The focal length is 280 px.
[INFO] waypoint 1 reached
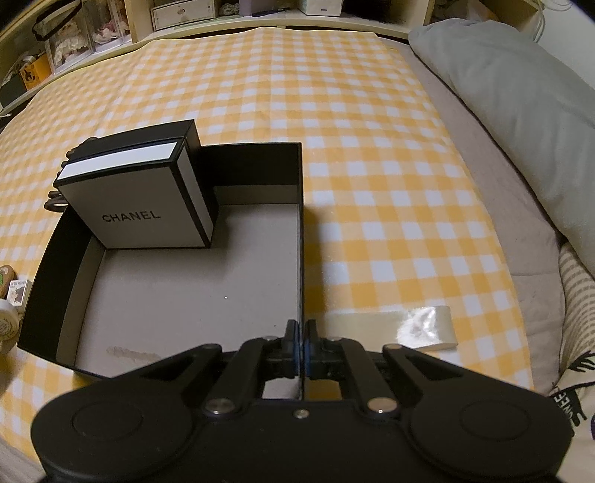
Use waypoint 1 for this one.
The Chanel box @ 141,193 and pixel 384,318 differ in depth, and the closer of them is the Chanel box @ 141,193.
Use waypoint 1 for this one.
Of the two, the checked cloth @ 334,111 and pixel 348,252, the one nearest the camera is pixel 348,252.
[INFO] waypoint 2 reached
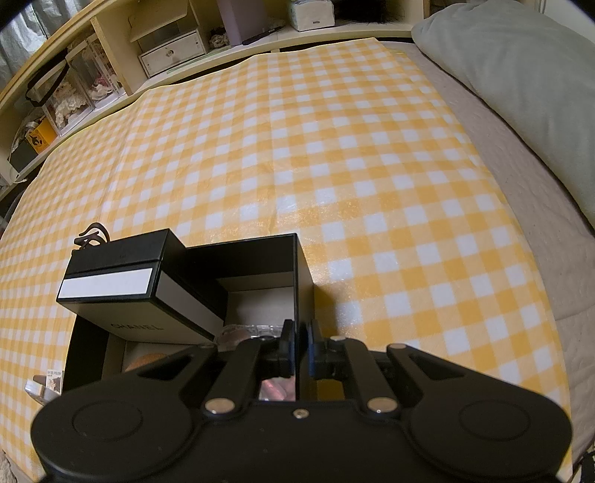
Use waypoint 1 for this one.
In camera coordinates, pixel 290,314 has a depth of 19 centimeters.
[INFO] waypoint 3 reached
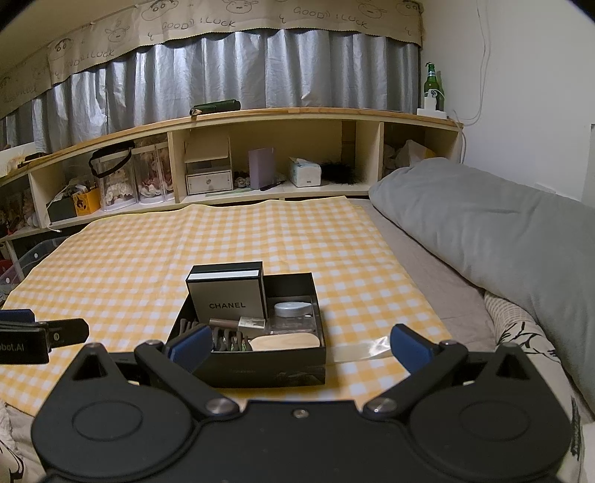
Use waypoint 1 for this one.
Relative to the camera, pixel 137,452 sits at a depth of 3 centimeters.
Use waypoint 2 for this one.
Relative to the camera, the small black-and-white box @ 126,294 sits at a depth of 13 centimeters.
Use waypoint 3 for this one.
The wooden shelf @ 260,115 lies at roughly 74 centimeters from the camera.
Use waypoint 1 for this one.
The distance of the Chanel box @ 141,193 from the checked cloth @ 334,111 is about 25 centimeters.
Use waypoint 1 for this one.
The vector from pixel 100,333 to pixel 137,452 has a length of 19 centimeters.
